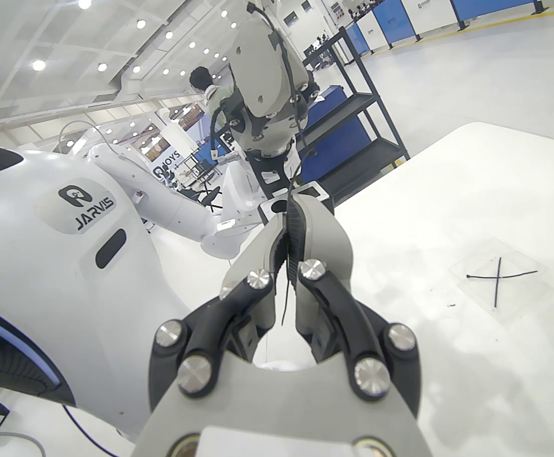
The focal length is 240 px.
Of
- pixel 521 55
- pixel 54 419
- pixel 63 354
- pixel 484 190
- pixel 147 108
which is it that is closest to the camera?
pixel 63 354

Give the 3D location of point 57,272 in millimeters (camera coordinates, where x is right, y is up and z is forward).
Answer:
(-235, -49, 250)

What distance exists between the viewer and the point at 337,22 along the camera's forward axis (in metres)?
5.05

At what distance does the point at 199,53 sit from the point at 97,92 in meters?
2.61

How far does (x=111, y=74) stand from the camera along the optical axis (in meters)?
4.88

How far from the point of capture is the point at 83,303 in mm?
273

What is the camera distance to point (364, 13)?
14.805 ft

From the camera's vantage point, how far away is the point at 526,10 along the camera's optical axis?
7.313 ft

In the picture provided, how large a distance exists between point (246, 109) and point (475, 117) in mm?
2275

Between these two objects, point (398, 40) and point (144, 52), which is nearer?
point (398, 40)

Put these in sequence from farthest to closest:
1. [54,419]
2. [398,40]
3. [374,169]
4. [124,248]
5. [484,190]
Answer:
[398,40]
[54,419]
[374,169]
[484,190]
[124,248]

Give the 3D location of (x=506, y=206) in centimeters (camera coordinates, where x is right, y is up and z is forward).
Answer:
(44.2, 4.1, 43.4)

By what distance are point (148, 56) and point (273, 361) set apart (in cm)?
703.6

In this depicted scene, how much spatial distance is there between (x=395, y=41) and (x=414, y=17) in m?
0.80

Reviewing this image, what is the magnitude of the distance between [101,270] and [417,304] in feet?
1.63

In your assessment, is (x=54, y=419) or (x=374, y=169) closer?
(x=374, y=169)

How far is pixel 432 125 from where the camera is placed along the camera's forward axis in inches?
77.60

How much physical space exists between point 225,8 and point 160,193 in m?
7.14

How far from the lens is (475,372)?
31.0cm

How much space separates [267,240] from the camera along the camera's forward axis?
4.25 inches

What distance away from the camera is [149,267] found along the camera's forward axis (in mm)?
393

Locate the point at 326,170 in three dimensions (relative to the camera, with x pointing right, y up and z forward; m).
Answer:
(0.388, 0.420, 1.741)
